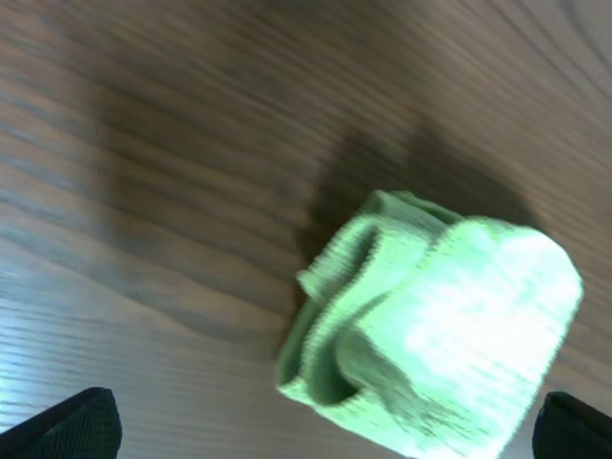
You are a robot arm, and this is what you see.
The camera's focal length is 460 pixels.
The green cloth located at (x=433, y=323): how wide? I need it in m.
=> Around 0.101 meters.
